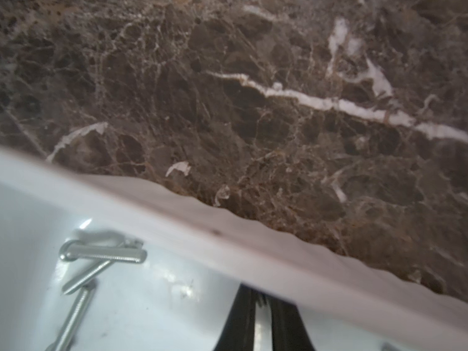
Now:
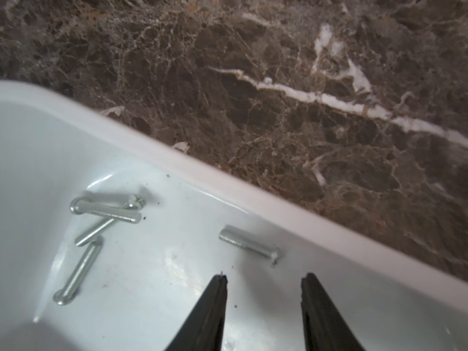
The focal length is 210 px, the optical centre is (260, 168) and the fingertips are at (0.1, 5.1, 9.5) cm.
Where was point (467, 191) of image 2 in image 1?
out of view
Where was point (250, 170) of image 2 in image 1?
[263, 190]
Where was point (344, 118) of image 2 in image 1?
[365, 126]
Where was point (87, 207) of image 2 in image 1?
[80, 251]
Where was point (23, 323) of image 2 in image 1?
out of view
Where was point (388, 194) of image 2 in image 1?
[413, 208]
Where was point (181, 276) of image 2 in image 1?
[193, 317]
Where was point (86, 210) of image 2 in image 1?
[78, 255]
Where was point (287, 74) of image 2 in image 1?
[300, 78]
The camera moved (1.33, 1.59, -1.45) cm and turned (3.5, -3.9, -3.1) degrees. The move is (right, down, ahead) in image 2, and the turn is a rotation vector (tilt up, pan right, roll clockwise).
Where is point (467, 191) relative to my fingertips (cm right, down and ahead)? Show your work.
In image 1: out of view, so can't triangulate
Estimated depth ≈ 11.0 cm
Right of the camera = (x - centre x) × depth / focal length = (467 - 260) × 11.0 / 210 = 10.8 cm
Down from the camera = (y - centre y) × depth / focal length = (191 - 168) × 11.0 / 210 = 1.2 cm
From the fingertips = (right, down, depth) - fingertips = (10.8, 1.2, 11.0) - (0.1, 5.1, 9.5) = (10.7, -3.9, 1.5) cm
Between the fingers? no
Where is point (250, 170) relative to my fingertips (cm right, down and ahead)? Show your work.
In image 1: (263, 190)
Lens distortion: small
Corrected for the turn = (263, 190) rotated by (-3.5, 3.9, 3.1) degrees = (276, 204)
Parallax in y = 204 - 170 = 34 px
Pixels from centre = 204 - 168 = 36 px
Depth = (focal length × move down - pixels from centre × move ahead) / parallax = (210 × 1.59 - 36 × (-1.45)) / 34 = (333.9 - (-52.2)) / 34 = 386.1 / 34 = 11.4 cm
Right of the camera = (x - centre x) × depth / focal length = (250 - 260) × 11.4 / 210 = -0.5 cm
Down from the camera = (y - centre y) × depth / focal length = (170 - 168) × 11.4 / 210 = 0.1 cm
From the fingertips = (right, down, depth) - fingertips = (-0.5, 0.1, 11.4) - (0.1, 5.1, 9.5) = (-0.6, -5.0, 1.9) cm
Between the fingers? no
